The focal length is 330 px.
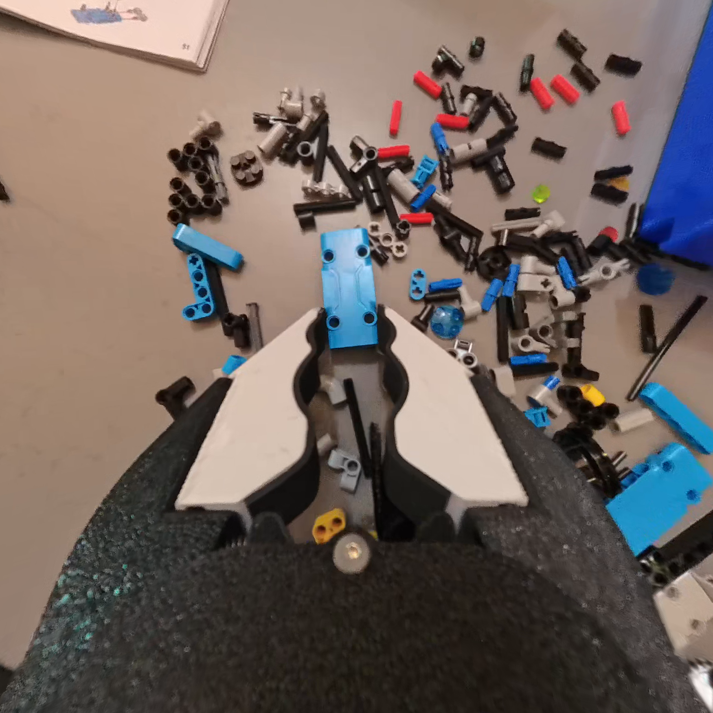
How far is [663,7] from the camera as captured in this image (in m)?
0.163

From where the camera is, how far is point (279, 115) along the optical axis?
16.4 centimetres

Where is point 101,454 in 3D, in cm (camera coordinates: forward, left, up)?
(16.2, 12.5, -4.7)

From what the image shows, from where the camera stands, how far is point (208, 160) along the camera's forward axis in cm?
15.9

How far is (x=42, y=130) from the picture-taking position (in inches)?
6.49

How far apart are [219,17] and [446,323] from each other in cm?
19.9

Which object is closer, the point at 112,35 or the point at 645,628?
the point at 645,628

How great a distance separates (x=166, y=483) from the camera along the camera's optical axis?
0.067 m

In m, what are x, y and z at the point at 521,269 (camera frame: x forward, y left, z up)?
(0.156, -0.080, 0.043)

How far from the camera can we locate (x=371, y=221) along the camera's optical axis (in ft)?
0.535

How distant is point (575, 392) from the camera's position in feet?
0.503

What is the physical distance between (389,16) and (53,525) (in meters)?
0.307

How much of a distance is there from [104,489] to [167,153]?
167 mm

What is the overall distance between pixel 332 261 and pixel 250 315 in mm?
48

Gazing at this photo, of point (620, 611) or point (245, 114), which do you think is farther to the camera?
point (245, 114)

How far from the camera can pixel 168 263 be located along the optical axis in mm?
164

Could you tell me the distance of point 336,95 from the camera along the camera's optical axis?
0.164 meters

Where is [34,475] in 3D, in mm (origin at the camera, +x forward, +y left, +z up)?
(162, 157, -57)

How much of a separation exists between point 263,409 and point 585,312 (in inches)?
6.28

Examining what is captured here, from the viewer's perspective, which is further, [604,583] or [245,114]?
[245,114]

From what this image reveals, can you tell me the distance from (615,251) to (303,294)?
0.503 feet
